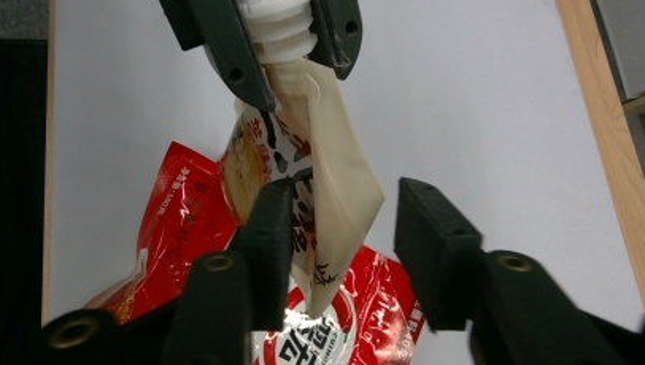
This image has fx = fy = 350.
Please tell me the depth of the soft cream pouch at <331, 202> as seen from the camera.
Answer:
0.069 m.
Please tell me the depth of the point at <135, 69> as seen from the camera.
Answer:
0.259 m.
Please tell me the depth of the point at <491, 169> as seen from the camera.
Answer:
0.325 m.
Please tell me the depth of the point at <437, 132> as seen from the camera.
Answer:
0.318 m.
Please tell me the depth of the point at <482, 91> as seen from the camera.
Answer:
0.343 m.
